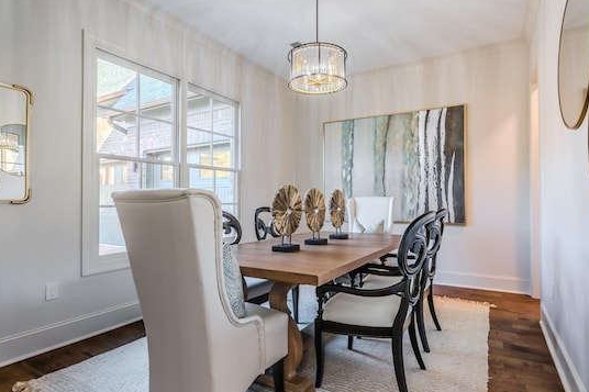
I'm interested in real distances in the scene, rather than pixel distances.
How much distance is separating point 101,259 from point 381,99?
3586mm

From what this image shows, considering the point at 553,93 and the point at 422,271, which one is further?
the point at 553,93

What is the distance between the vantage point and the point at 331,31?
3.43 metres

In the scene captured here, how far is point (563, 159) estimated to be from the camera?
1.97 m

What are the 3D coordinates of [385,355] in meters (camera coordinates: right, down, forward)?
(0.57, 0.99, 2.12)

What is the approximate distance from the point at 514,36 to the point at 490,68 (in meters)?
0.36

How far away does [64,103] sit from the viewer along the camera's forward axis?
2.42 m

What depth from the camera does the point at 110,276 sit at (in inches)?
107

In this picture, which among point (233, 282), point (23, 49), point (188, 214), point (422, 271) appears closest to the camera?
point (188, 214)

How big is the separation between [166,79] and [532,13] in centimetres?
338

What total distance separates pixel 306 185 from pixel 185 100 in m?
2.17

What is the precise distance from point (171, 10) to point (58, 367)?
9.42 feet

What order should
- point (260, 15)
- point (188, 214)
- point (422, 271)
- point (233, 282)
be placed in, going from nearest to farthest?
point (188, 214) < point (233, 282) < point (422, 271) < point (260, 15)

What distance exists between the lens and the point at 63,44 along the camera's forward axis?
2412 millimetres

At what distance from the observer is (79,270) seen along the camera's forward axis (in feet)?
8.27

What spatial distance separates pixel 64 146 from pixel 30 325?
120cm

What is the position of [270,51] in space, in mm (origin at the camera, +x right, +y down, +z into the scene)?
(-268, -1666, 3921)

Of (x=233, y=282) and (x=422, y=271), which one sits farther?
(x=422, y=271)

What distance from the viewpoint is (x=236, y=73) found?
401cm

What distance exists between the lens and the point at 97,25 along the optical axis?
2622mm

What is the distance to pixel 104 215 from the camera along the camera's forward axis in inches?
108

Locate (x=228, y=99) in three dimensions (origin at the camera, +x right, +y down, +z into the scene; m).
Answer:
(-0.76, -1.11, 3.93)

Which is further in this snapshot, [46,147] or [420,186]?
[420,186]
